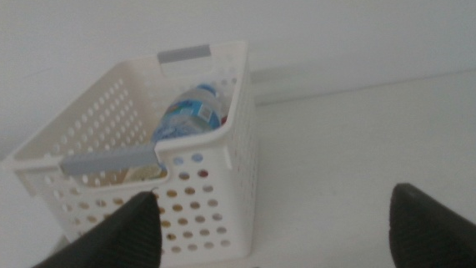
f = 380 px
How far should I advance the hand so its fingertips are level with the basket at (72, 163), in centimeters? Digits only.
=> 14.1
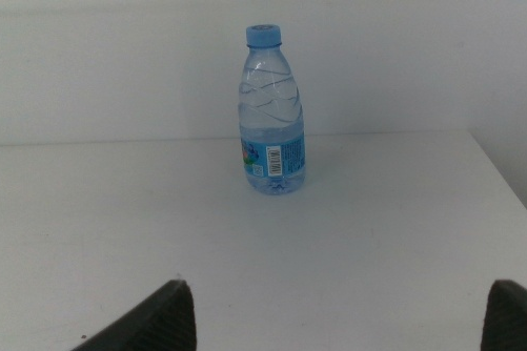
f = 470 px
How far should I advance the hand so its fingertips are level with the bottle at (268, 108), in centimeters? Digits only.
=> 35.9
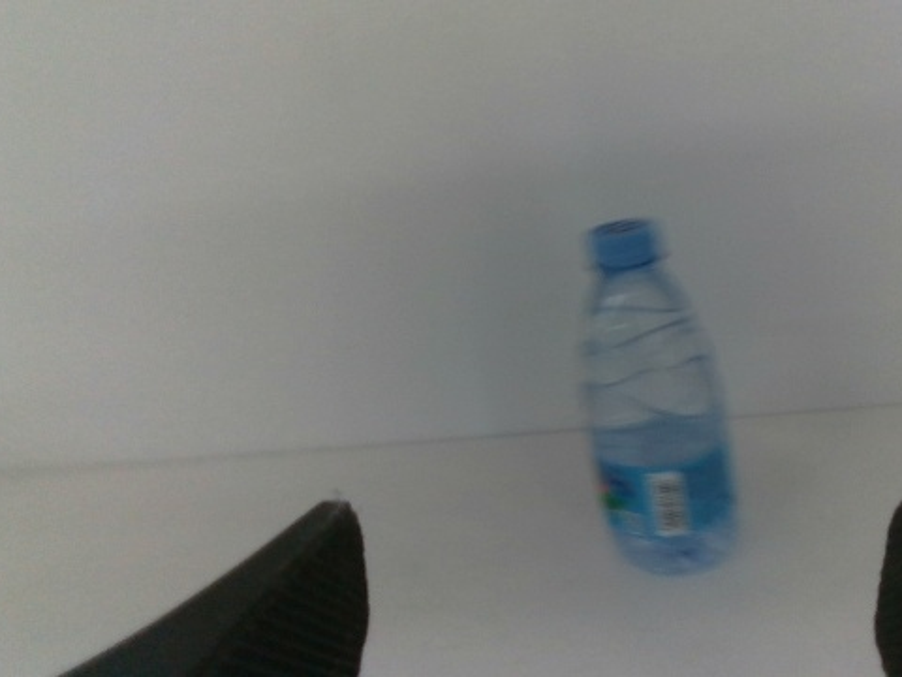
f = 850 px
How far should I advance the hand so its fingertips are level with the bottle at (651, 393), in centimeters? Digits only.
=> 24.8
